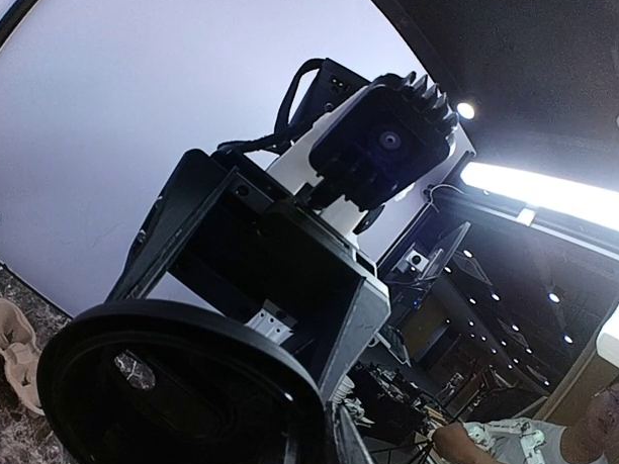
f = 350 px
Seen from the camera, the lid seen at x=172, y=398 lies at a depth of 9.5 cm.
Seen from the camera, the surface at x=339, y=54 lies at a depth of 70.3 cm.
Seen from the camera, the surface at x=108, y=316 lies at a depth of 7.1 cm.
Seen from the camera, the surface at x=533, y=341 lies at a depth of 415.0 cm.
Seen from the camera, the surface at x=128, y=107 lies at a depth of 58.4 cm.
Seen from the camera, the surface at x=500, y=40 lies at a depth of 184.7 cm.
